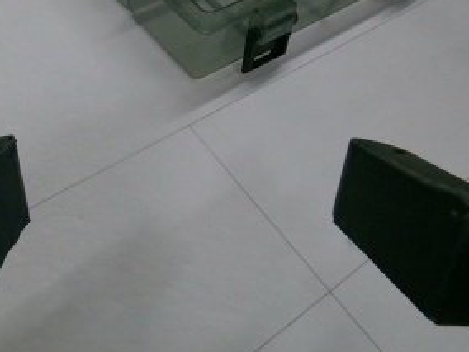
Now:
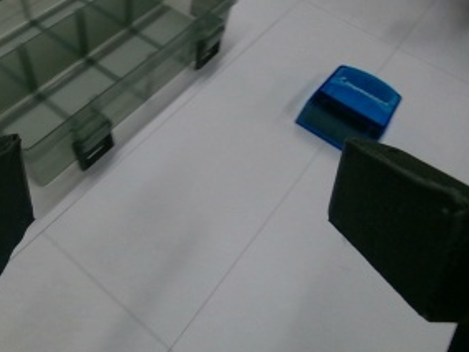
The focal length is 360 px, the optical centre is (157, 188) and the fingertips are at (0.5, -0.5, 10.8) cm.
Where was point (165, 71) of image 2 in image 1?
out of view
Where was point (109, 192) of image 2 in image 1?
[271, 103]
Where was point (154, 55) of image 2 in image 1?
out of view
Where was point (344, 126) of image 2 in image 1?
out of view
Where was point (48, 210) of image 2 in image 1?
[198, 105]
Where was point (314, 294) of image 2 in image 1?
out of view
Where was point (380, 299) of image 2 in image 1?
out of view
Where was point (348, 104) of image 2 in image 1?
out of view
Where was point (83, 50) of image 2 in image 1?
out of view
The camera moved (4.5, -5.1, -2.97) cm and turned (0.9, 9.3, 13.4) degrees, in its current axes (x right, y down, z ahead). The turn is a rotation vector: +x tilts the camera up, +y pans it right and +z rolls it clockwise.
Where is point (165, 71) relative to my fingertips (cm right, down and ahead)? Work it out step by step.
Same point in image 1: out of view, so can't triangulate
Depth by eye: about 24.5 cm
Right of the camera = (x - centre x) * depth / focal length = (165 - 157) * 24.5 / 360 = 0.5 cm
Down from the camera = (y - centre y) * depth / focal length = (71 - 188) * 24.5 / 360 = -8.0 cm
Offset = (right, down, depth) - fingertips = (0.5, -8.0, 24.5) - (0.5, -0.5, 10.8) = (0.0, -7.5, 13.7) cm
Would closing now pinch that exact spot? no
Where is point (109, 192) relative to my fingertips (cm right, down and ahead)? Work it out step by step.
Same point in image 1: (271, 103)
Lens distortion: small
Corrected for the turn = (271, 103) rotated by (-0.9, -9.3, -13.4) degrees = (189, 95)
Shift in y = 95 - 192 = -97 px
Pixels from centre = 95 - 188 = -93 px
Depth = (focal length * move down - pixels from centre * move ahead) / shift = (360 * (-5.1) - (-93) * (-2.97)) / (-97) = (-1836 - 276.21) / (-97) = -2112.21 / (-97) = 21.8 cm
Right of the camera = (x - centre x) * depth / focal length = (109 - 157) * 21.8 / 360 = -2.9 cm
Down from the camera = (y - centre y) * depth / focal length = (192 - 188) * 21.8 / 360 = 0.2 cm
Offset = (right, down, depth) - fingertips = (-2.9, 0.2, 21.8) - (0.5, -0.5, 10.8) = (-3.4, 0.7, 11.0) cm
Would closing now pinch that exact spot? no
